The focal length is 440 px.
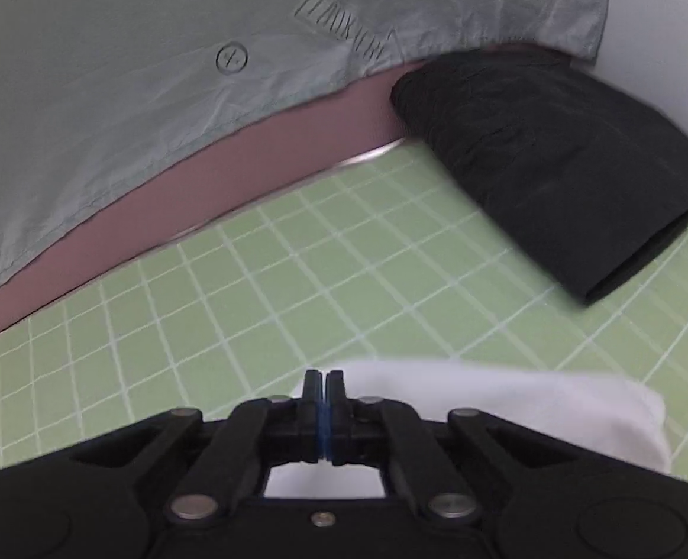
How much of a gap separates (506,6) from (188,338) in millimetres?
472

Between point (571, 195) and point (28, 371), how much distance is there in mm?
428

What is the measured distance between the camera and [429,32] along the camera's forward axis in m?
0.400

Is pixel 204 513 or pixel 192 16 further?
pixel 192 16

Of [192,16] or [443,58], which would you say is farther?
[443,58]

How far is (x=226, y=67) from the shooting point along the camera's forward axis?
12.77 inches

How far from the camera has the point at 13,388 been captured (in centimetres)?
25.7

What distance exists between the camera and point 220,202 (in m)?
0.370

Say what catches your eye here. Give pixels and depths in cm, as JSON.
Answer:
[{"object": "folded black garment", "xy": [554, 168], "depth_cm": 30.8}]

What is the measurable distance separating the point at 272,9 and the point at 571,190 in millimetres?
276

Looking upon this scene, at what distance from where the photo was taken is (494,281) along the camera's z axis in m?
0.289

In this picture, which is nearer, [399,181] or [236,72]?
[236,72]

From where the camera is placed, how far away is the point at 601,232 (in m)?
0.270

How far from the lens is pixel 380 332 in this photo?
10.60 inches

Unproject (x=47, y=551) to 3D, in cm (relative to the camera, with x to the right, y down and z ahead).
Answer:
(-3.8, 3.5, 3.9)

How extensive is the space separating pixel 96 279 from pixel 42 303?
5.5cm

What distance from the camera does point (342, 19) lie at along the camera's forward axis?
34.6 cm

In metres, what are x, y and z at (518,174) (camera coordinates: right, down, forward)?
(0.133, -0.079, 0.310)
